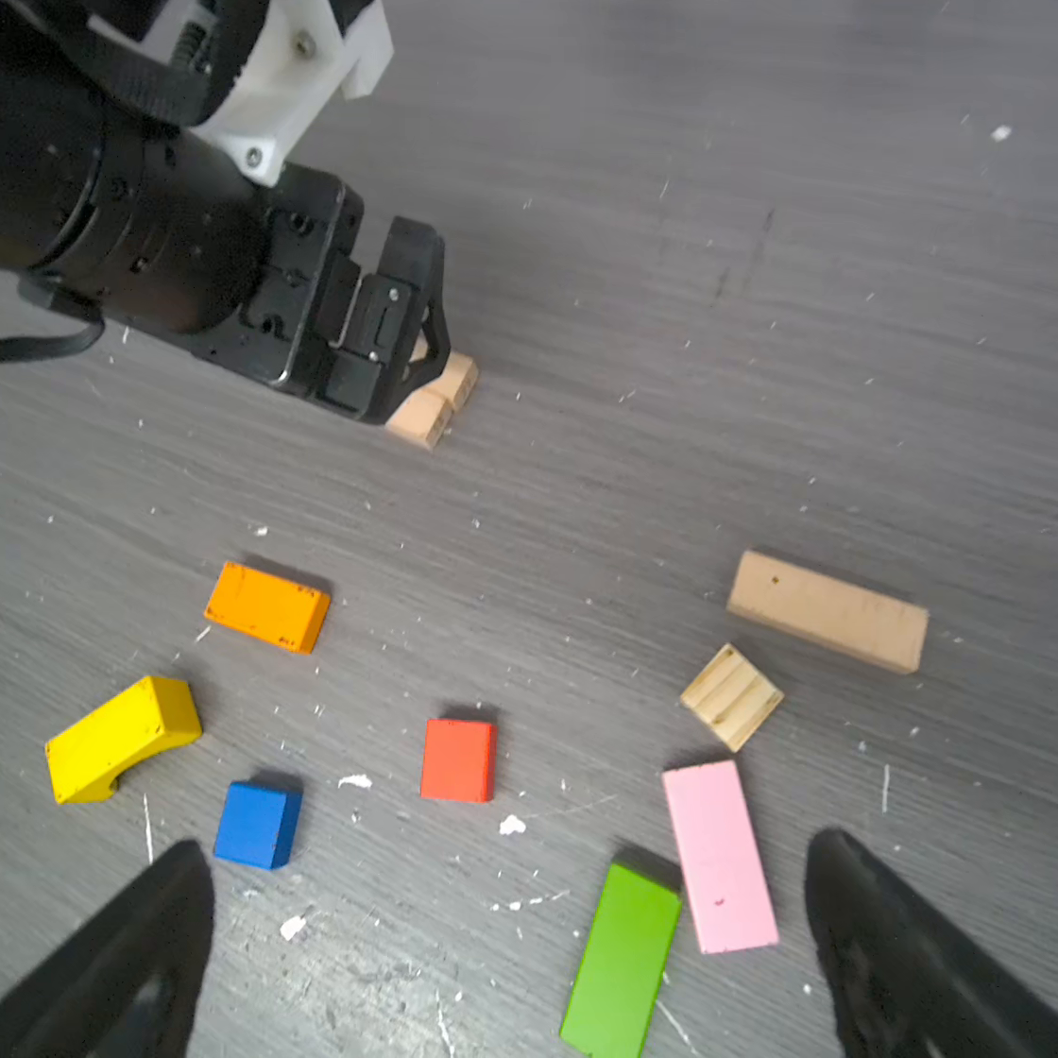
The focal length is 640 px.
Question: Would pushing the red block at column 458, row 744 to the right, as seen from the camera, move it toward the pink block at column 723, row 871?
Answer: yes

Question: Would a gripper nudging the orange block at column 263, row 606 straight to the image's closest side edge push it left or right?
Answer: left

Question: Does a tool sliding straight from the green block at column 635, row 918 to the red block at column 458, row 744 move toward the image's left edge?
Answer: yes

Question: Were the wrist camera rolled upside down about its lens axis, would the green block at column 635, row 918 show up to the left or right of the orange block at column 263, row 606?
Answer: left

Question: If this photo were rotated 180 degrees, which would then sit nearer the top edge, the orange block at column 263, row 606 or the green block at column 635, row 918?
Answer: the green block

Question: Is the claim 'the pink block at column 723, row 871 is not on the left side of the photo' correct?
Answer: yes

